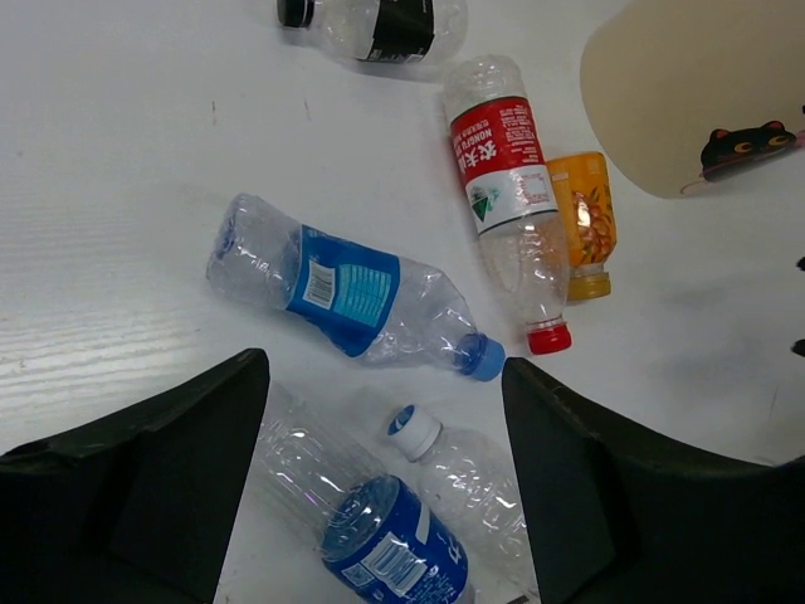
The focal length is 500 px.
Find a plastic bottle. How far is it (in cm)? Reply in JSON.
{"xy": [365, 30], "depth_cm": 33.4}
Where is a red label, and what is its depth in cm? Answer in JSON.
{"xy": [496, 139], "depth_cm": 35.6}
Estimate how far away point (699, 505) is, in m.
0.050
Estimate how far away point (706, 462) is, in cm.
6.7
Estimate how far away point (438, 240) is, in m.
0.384
